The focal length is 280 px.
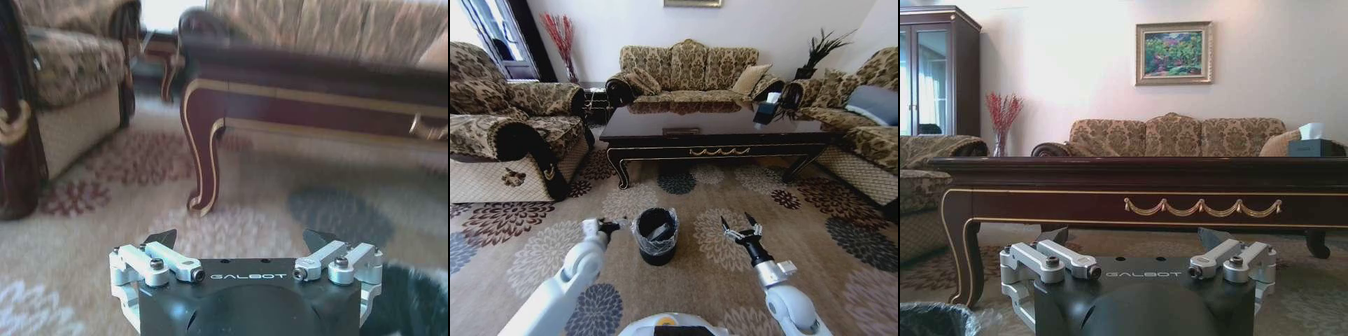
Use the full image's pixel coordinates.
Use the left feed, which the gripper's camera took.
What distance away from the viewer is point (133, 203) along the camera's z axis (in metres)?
0.89

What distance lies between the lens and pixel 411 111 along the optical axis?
71.1 cm

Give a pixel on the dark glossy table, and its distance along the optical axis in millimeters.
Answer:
(294, 84), 686 millimeters

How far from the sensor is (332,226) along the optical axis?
0.90 metres

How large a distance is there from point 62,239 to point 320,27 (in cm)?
233.8

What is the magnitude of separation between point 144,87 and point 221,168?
1.70 meters

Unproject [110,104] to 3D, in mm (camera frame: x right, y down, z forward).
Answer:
(-522, -308, 1255)

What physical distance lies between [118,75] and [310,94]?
81.8cm

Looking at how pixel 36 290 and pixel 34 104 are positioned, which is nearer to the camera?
pixel 36 290

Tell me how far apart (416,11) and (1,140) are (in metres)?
2.79

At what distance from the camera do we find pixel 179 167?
117.0 cm

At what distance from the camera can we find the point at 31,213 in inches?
31.05

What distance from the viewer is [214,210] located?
911 mm

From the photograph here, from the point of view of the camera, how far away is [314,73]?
0.67m

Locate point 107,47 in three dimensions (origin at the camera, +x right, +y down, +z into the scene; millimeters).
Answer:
(-438, -462, 1018)

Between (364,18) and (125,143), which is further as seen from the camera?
(364,18)

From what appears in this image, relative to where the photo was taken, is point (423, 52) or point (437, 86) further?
point (423, 52)

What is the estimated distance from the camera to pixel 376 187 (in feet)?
3.93
